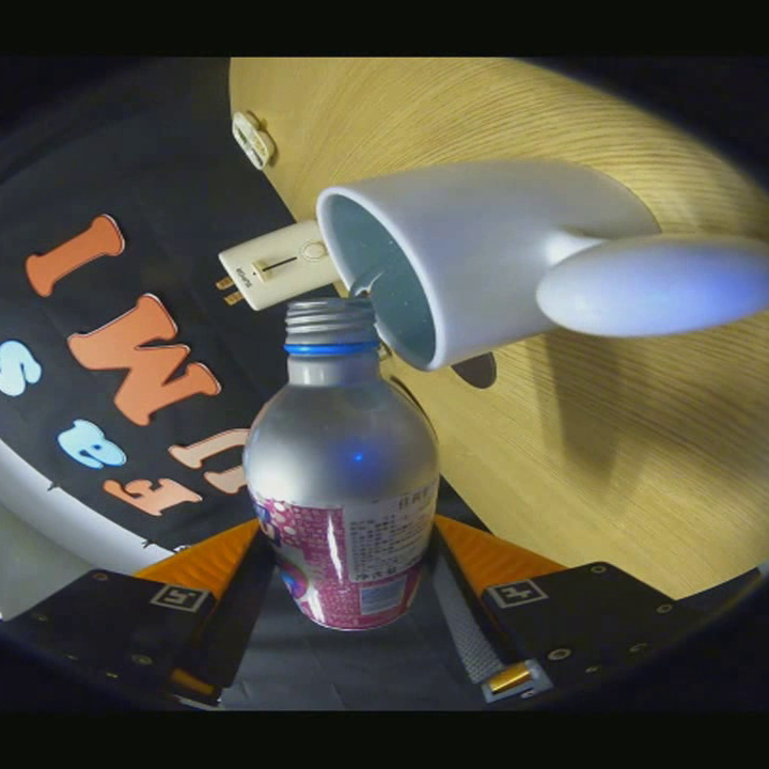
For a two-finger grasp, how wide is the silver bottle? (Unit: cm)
6.1 cm
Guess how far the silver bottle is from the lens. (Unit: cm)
9.5 cm
